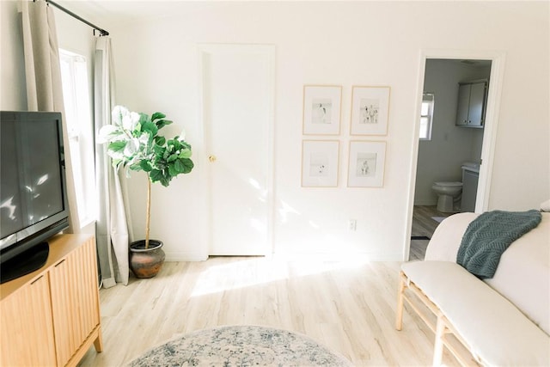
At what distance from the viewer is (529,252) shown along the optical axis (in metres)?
2.12

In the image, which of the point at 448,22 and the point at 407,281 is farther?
the point at 448,22

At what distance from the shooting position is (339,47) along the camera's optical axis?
3.63 m

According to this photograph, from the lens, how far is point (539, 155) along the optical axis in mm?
3920

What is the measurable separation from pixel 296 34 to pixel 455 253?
233 centimetres

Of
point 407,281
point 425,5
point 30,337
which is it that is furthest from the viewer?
point 425,5

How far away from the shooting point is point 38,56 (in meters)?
2.27

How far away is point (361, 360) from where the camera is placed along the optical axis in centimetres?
238

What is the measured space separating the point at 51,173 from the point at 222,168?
187cm

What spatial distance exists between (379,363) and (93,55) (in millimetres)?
3166

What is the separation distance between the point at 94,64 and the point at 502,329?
3.33 meters

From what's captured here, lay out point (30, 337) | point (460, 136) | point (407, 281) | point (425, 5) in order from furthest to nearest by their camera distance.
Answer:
1. point (460, 136)
2. point (425, 5)
3. point (407, 281)
4. point (30, 337)

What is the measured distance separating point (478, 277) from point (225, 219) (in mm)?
2386

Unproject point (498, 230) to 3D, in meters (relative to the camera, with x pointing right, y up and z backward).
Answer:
(1.36, -0.29, -2.37)

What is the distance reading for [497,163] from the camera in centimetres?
390

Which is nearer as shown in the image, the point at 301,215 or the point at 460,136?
the point at 301,215

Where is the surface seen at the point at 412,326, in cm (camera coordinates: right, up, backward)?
(98, -102, -277)

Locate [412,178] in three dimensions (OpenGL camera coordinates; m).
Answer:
(1.38, 0.05, -3.88)

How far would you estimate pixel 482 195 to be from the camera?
13.0ft

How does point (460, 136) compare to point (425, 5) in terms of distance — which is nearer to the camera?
point (425, 5)

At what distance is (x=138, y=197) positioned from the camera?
12.5ft

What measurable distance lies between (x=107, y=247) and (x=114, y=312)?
62 centimetres

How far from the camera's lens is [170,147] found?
129 inches
